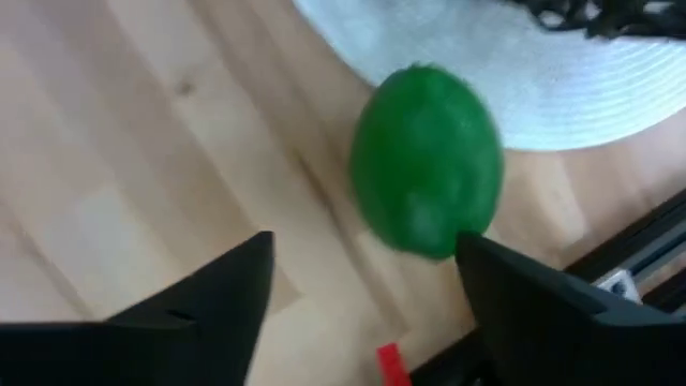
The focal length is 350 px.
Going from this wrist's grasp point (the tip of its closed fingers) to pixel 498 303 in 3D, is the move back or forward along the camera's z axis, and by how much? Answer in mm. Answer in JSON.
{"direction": "back", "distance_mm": 25}

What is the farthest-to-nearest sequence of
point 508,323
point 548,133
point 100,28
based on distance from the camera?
point 548,133
point 100,28
point 508,323

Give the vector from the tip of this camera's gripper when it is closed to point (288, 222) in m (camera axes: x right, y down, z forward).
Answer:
(-0.038, -0.004, 0.071)

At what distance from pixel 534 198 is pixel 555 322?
0.515 feet

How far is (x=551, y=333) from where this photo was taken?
6.7 cm

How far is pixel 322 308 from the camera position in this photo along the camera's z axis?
19.1cm

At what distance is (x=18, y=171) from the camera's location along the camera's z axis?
0.503 ft

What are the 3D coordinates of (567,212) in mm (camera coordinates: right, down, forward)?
(136, 11, 209)

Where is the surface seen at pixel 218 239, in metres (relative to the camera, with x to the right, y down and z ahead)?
(-0.062, 0.023, 0.175)

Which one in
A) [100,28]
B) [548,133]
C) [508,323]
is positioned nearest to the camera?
[508,323]

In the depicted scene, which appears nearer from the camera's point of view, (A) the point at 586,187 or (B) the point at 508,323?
(B) the point at 508,323

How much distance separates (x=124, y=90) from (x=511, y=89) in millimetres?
191

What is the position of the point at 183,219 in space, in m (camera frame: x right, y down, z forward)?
(-0.077, 0.012, 0.171)

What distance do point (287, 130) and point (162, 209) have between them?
7.1 cm

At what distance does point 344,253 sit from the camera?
0.621 ft

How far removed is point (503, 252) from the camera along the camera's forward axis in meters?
0.089

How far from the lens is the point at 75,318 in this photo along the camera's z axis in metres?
0.167

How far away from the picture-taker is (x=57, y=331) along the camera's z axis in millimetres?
35

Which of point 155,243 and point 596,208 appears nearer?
point 155,243

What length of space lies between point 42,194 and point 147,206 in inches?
1.73

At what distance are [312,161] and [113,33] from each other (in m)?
0.104

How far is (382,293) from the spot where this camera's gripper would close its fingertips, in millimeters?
96

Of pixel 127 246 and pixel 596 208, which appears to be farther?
pixel 596 208

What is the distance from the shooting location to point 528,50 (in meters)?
0.183

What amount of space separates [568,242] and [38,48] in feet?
0.951

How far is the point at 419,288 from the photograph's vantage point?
7.92 inches

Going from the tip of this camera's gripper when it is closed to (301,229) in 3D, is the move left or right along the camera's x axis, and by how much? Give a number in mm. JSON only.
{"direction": "left", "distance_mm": 31}
